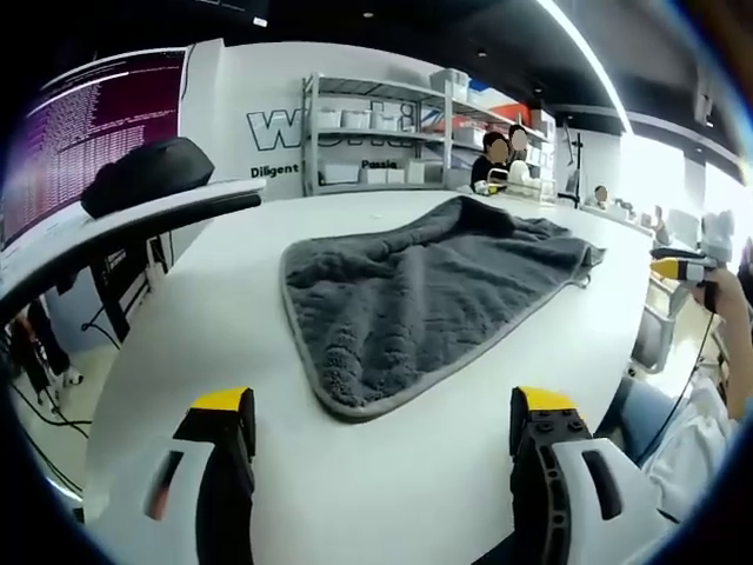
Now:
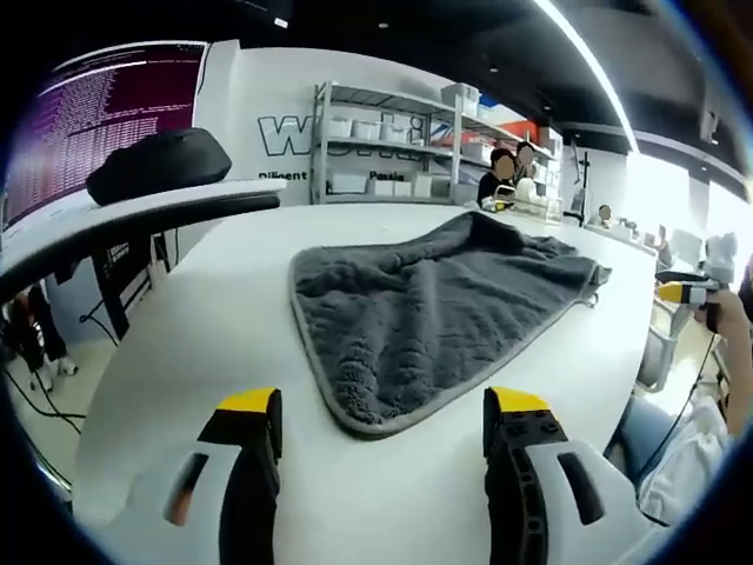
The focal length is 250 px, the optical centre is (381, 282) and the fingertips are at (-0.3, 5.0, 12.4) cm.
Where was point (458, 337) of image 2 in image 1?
[443, 321]
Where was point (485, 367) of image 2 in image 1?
[470, 350]
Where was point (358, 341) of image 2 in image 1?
[342, 328]
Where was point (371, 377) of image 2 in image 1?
[355, 362]
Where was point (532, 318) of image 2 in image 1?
[520, 300]
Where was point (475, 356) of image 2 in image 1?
[460, 339]
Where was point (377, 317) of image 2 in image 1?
[362, 303]
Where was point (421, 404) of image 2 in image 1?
[404, 387]
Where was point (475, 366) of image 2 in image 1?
[459, 349]
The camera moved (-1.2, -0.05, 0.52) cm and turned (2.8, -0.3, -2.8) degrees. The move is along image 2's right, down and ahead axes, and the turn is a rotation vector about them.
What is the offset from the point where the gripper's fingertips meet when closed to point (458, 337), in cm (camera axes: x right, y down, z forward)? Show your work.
Same point in image 1: (443, 321)
Lens distortion: too large to triangulate
Depth by eye ≈ 19.0 cm
Right of the camera ≈ 6.1 cm
Down from the camera ≈ 4.4 cm
From the fingertips = (right, down, depth) - fingertips = (6.1, 4.4, 19.0) - (-0.3, 5.0, 12.4) = (6.4, -0.6, 6.6) cm
Between the fingers? no
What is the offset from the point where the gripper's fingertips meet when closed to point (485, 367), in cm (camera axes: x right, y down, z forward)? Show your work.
Same point in image 1: (470, 350)
Lens distortion: too large to triangulate
Depth by eye ≈ 16.1 cm
Right of the camera ≈ 7.5 cm
Down from the camera ≈ 6.2 cm
From the fingertips = (right, down, depth) - fingertips = (7.5, 6.2, 16.1) - (-0.3, 5.0, 12.4) = (7.8, 1.2, 3.7) cm
Between the fingers? no
